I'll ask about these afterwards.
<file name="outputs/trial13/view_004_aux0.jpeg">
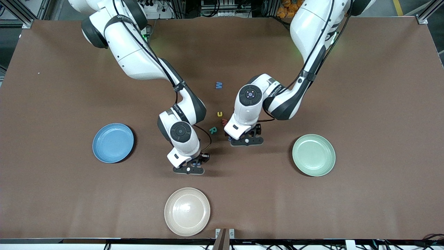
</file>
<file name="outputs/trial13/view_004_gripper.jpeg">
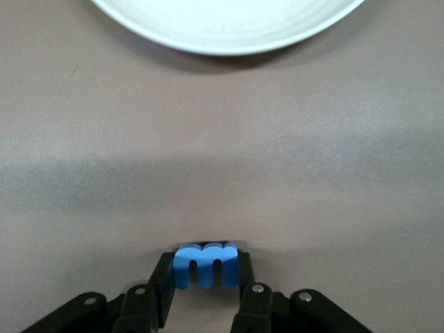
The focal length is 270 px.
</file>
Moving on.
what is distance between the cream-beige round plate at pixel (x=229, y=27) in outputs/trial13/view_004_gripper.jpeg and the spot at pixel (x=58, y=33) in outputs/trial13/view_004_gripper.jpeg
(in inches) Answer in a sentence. The direct distance between the cream-beige round plate at pixel (x=229, y=27) in outputs/trial13/view_004_gripper.jpeg and the spot at pixel (x=58, y=33) in outputs/trial13/view_004_gripper.jpeg works out to 4.1 in.
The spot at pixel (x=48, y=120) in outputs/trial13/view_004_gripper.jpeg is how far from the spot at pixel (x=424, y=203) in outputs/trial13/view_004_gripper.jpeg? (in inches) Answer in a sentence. From the spot at pixel (x=424, y=203) in outputs/trial13/view_004_gripper.jpeg to the spot at pixel (x=48, y=120) in outputs/trial13/view_004_gripper.jpeg it is 9.2 in.
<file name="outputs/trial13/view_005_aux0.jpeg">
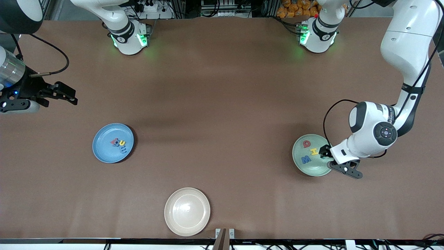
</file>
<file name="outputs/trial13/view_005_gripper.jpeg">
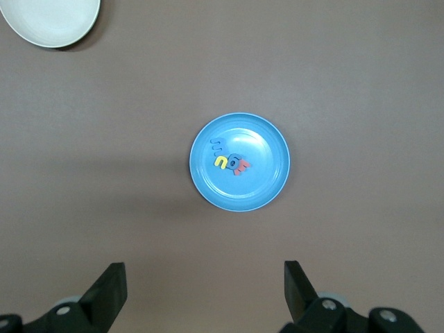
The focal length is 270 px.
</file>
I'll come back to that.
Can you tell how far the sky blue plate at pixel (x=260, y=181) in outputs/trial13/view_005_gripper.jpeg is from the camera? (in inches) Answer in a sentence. From where the picture was taken, the sky blue plate at pixel (x=260, y=181) in outputs/trial13/view_005_gripper.jpeg is about 21.7 in away.
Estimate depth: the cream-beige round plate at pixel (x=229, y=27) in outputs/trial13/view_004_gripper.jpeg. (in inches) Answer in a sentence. The distance between the lens and the cream-beige round plate at pixel (x=229, y=27) in outputs/trial13/view_004_gripper.jpeg is 6.1 in.
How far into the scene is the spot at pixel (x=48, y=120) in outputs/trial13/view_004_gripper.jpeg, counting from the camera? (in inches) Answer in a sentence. The spot at pixel (x=48, y=120) in outputs/trial13/view_004_gripper.jpeg appears at a camera distance of 6.5 in.
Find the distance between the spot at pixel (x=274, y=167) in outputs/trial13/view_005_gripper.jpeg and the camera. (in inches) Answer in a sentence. The camera sees the spot at pixel (x=274, y=167) in outputs/trial13/view_005_gripper.jpeg at a depth of 21.4 in.
